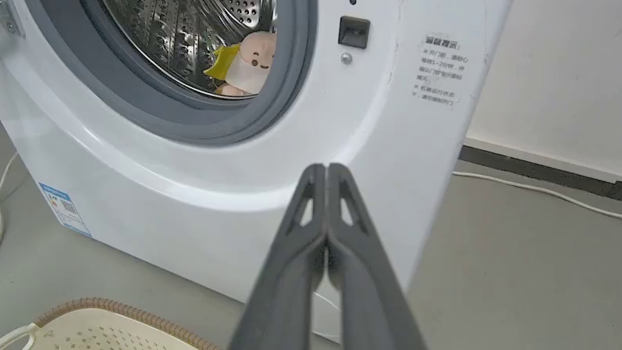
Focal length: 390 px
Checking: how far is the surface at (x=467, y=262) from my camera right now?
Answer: The surface at (x=467, y=262) appears at a camera distance of 71.3 cm.
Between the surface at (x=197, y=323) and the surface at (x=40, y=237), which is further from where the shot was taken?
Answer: For the surface at (x=40, y=237) versus the surface at (x=197, y=323), the deeper object is the surface at (x=40, y=237).
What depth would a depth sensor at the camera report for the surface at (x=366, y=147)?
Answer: The surface at (x=366, y=147) sits 33.5 cm from the camera.
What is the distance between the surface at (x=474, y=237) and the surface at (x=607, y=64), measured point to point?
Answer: The distance from the surface at (x=474, y=237) to the surface at (x=607, y=64) is 38.3 cm.
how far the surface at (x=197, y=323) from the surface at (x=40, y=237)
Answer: Going straight from the surface at (x=197, y=323) to the surface at (x=40, y=237) covers 39.2 cm.
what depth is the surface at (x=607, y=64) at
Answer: From the look of it, the surface at (x=607, y=64) is 66.3 cm from the camera.
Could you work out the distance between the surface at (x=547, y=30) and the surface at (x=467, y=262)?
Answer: Going straight from the surface at (x=547, y=30) to the surface at (x=467, y=262) covers 43.7 cm.
